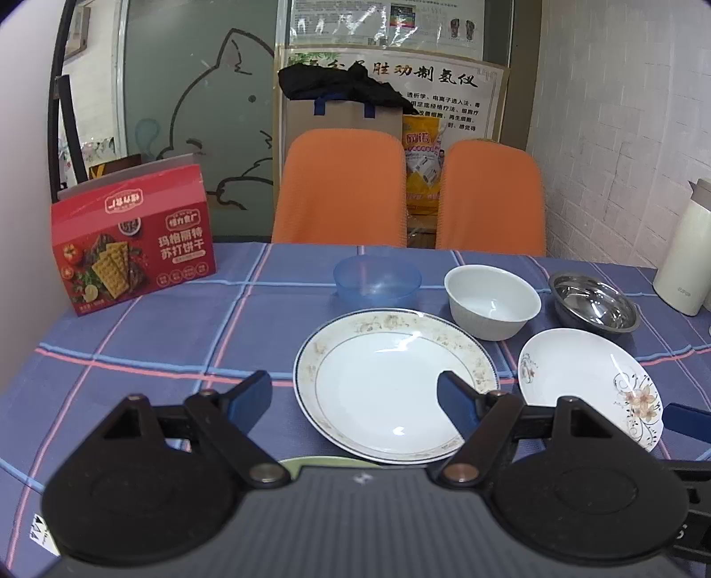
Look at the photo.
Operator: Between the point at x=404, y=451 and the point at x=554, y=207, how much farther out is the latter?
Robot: 33.3 inches
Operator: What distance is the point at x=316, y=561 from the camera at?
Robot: 1.5 inches
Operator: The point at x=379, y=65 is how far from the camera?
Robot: 42.6 inches
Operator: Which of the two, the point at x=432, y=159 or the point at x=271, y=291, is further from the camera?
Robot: the point at x=432, y=159
